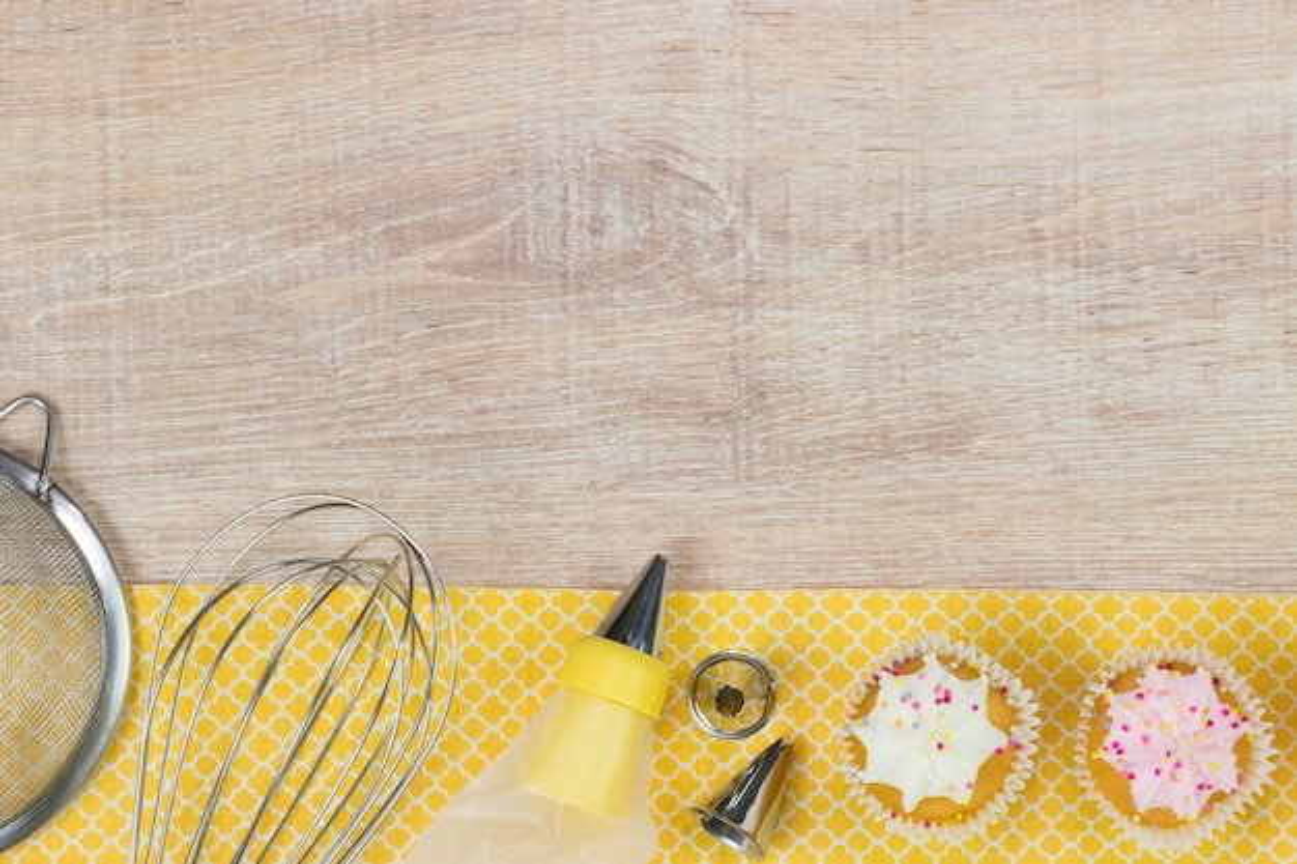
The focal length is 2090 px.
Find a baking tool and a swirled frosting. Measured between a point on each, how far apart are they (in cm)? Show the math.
Baking tool: at (751, 802), depth: about 57.0 cm
Swirled frosting: at (929, 734), depth: about 55.3 cm
Difference in the image plane: about 5.1 cm
Depth difference = 57.0 - 55.3 = 1.7 cm
Straight-line distance = sqrt(difference in the image plane^2 + depth difference^2) = sqrt(5.1^2 + 1.7^2) = 5.4 cm
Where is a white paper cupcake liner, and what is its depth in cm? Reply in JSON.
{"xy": [1248, 769], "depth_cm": 56.6}
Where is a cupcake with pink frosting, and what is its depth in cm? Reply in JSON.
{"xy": [1173, 746], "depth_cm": 54.9}
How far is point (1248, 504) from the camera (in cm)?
58.8
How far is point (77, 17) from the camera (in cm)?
60.2
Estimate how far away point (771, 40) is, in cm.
59.3
